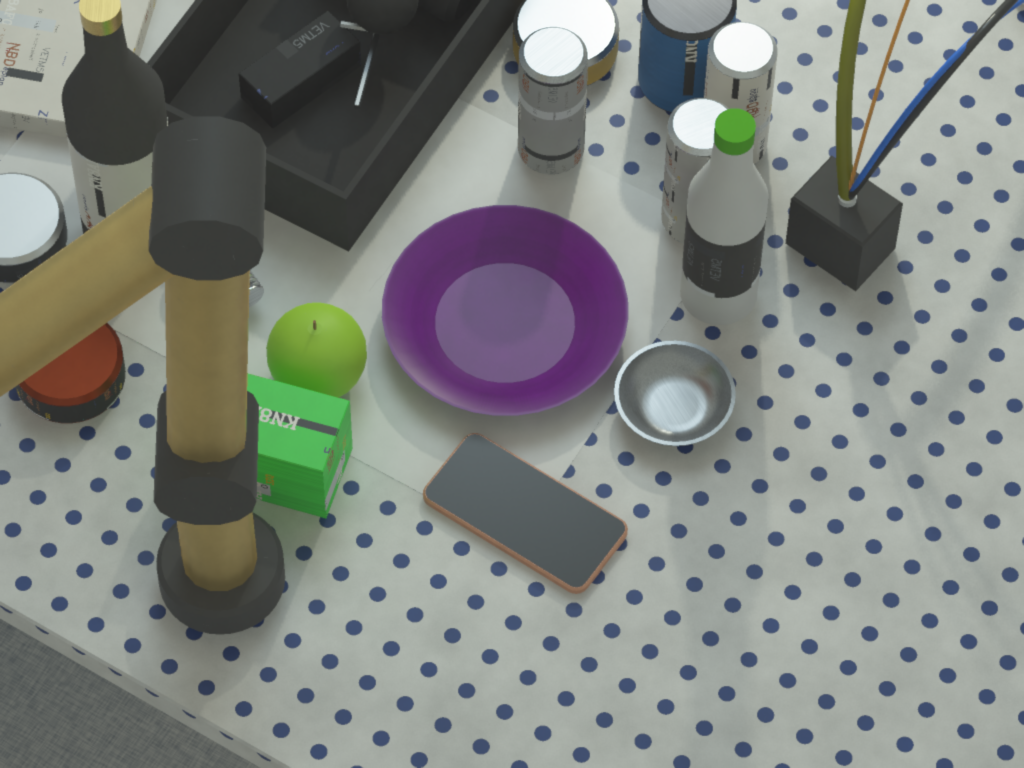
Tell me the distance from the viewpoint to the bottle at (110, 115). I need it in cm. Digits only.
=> 290
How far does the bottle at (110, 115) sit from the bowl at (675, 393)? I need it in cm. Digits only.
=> 48
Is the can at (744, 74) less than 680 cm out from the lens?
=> yes
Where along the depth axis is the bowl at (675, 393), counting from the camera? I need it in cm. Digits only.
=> 301
